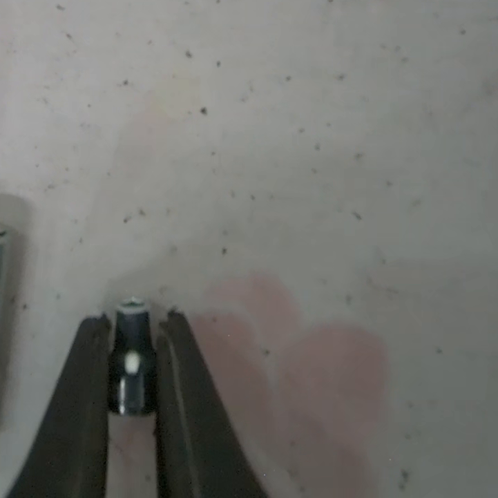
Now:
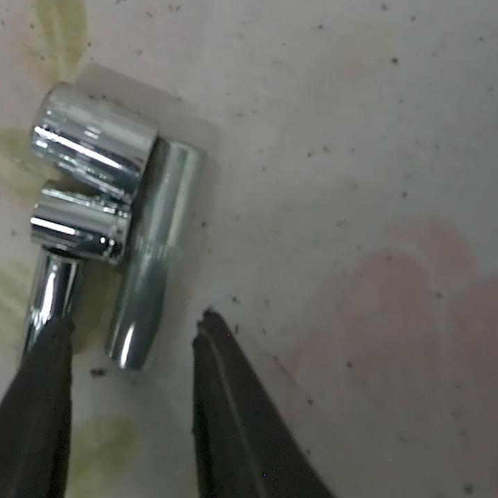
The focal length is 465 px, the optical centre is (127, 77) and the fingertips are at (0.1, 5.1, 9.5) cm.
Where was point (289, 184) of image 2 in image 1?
[107, 254]
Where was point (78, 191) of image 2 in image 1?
out of view
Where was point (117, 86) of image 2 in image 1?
out of view
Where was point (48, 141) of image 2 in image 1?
out of view
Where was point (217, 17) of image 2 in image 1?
[19, 83]
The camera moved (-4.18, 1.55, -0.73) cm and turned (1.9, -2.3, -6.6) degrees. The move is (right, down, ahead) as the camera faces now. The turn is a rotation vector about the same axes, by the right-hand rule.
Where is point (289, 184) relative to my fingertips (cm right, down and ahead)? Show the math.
Match in image 1: (107, 254)
Lens distortion: small
With the camera's turn undone = (107, 254) rotated by (-1.9, 2.3, 6.6) degrees = (104, 269)
Disparity in x = 104 - 289 = -185 px
Pixels from centre = 104 - 127 = -23 px
Depth = (focal length * move right - pixels from centre * move ahead) / disparity = (465 * (-4.18) - (-23) * (-0.73)) / (-185) = (-1943.7 - 16.79) / (-185) = -1960.49 / (-185) = 10.6 cm
Right of the camera = (x - centre x) * depth / focal length = (289 - 127) * 10.6 / 465 = 3.7 cm
Down from the camera = (y - centre y) * depth / focal length = (184 - 77) * 10.6 / 465 = 2.4 cm
From the fingertips = (right, down, depth) - fingertips = (3.7, 2.4, 10.6) - (0.1, 5.1, 9.5) = (3.6, -2.7, 1.1) cm
Would closing now pinch that exact spot? no
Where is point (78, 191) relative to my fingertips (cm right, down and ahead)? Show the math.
Match in image 1: out of view, so can't triangulate
Depth ≈ 10.3 cm
Right of the camera = (x - centre x) * depth / focal length = (78 - 127) * 10.3 / 465 = -1.1 cm
Down from the camera = (y - centre y) * depth / focal length = (191 - 77) * 10.3 / 465 = 2.5 cm
From the fingertips = (right, down, depth) - fingertips = (-1.1, 2.5, 10.3) - (0.1, 5.1, 9.5) = (-1.2, -2.6, 0.8) cm
Would closing now pinch that exact spot? no
